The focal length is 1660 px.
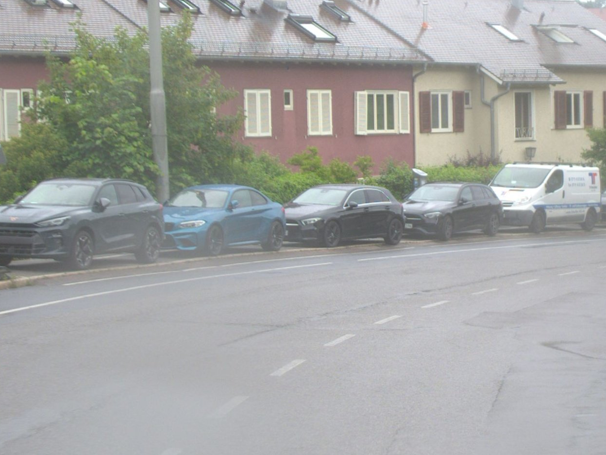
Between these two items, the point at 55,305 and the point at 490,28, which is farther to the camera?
the point at 490,28

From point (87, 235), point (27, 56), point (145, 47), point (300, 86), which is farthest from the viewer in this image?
point (300, 86)

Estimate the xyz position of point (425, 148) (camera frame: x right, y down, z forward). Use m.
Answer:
(4.25, -2.71, 57.93)

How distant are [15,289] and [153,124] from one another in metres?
12.2

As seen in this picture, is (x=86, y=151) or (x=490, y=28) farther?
(x=490, y=28)

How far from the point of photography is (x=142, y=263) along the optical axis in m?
31.3

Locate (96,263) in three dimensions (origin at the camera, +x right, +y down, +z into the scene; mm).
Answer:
(-3600, 630, 29045)

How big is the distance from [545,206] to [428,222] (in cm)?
593

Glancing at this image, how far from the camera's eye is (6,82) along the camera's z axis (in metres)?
45.3

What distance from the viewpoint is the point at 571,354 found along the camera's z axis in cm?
1791

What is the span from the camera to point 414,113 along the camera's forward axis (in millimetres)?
57456

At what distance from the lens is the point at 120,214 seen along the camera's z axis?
97.6 ft

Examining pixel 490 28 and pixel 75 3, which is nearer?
pixel 75 3

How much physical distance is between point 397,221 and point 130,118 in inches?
274

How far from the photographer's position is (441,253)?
1496 inches

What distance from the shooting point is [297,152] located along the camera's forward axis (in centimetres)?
5341

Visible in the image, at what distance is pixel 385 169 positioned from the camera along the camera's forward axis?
47734 millimetres

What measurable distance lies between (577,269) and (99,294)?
13.0m

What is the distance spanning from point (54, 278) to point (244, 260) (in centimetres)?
722

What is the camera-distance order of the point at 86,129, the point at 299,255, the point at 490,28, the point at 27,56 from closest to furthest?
1. the point at 299,255
2. the point at 86,129
3. the point at 27,56
4. the point at 490,28

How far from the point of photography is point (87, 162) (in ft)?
124

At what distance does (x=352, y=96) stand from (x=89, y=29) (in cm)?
1586

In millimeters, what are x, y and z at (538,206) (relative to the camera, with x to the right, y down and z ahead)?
(6709, -593, 47294)
